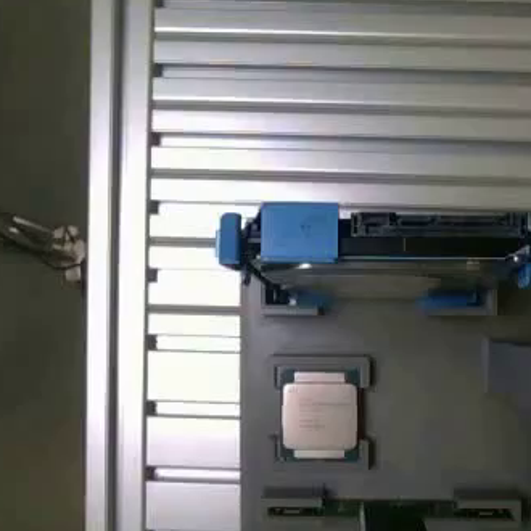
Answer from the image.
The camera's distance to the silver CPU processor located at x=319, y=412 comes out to 14 inches.
